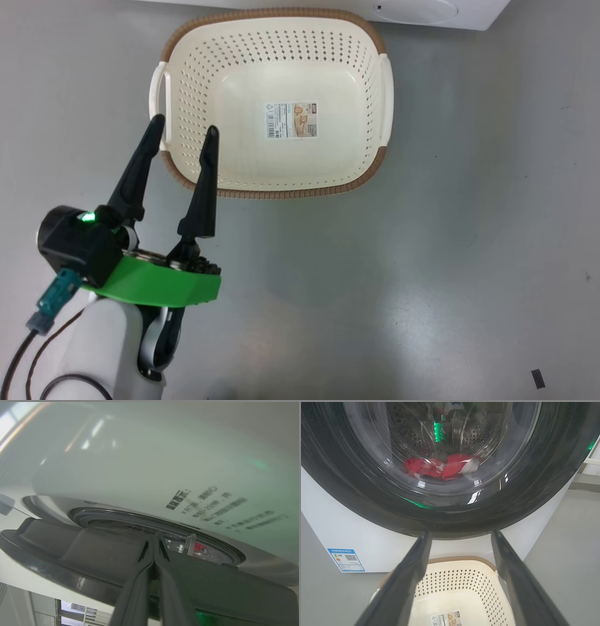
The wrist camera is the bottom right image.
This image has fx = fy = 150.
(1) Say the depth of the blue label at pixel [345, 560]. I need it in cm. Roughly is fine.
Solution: It's 43 cm away.
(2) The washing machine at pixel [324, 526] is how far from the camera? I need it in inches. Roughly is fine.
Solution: About 14 in from the camera.
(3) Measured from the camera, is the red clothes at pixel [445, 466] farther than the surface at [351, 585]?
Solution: Nope.
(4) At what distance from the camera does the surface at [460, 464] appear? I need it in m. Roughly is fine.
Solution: Looks like 0.34 m.
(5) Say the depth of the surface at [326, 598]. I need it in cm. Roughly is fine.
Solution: 42 cm.
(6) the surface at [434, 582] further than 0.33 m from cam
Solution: Yep.
